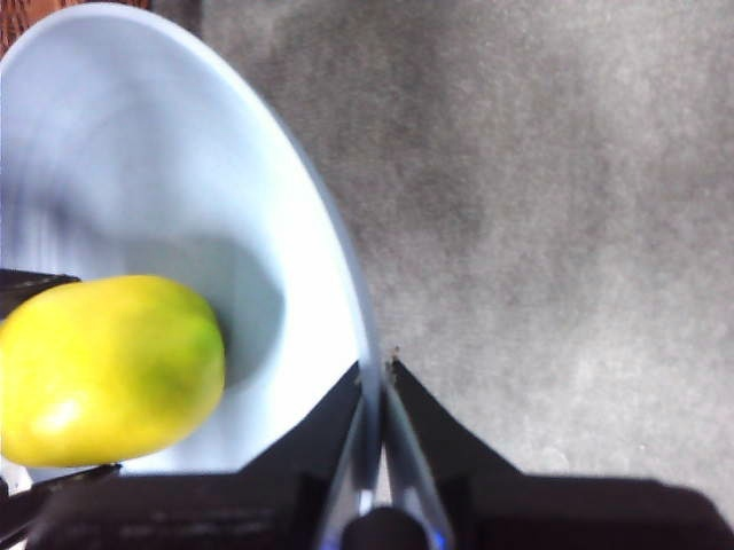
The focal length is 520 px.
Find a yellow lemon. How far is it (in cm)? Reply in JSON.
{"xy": [104, 367], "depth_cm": 14.9}
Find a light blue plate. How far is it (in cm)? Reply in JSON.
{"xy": [139, 138], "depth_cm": 17.4}
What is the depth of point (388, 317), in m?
0.224
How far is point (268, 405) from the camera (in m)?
0.163
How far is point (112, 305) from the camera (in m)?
0.160
